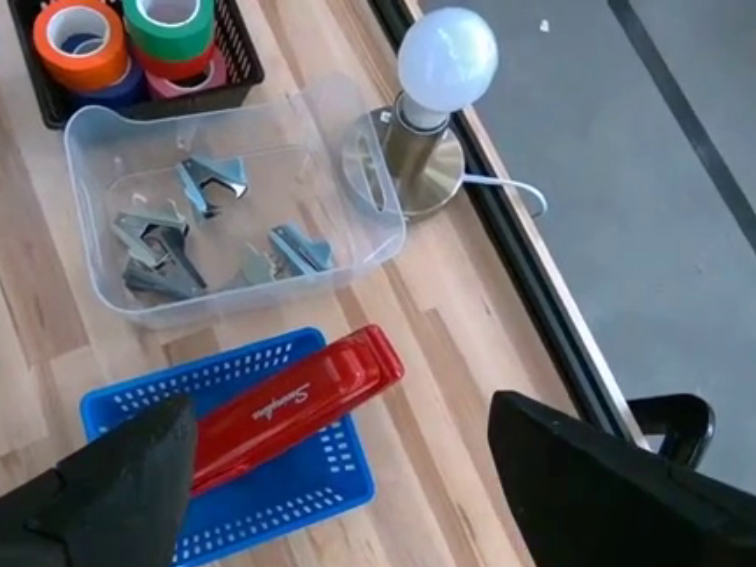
How far does the hand need to go straight ahead to be even with the red stapler in centimeters?

16.9

Do you know how far the fingertips are from the black basket at column 235, row 71 in centimeters?

39.7

In the gripper's camera frame: up or down to point at the blue basket at column 253, row 511?

down

